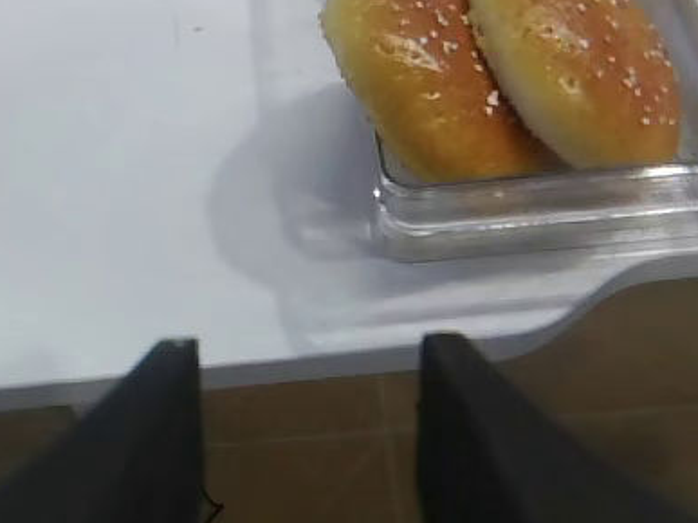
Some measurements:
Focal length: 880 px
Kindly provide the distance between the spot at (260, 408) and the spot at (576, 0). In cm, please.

93.6

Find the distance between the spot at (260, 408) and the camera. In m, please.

1.141

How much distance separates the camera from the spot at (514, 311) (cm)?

29.2

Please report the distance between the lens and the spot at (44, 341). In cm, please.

28.2

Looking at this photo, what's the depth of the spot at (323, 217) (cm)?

30.9

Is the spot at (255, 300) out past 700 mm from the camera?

no

